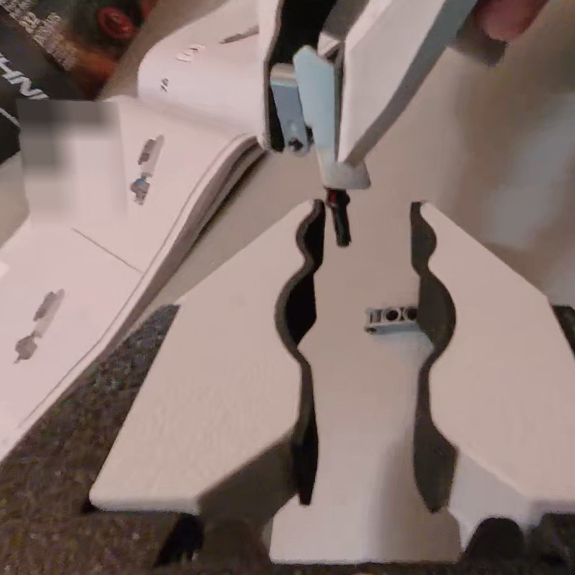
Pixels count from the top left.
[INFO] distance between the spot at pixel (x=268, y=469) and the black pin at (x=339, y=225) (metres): 0.093
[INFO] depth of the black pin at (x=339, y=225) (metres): 0.151
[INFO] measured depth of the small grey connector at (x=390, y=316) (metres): 0.185
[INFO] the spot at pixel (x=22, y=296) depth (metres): 0.292
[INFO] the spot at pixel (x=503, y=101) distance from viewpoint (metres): 0.209
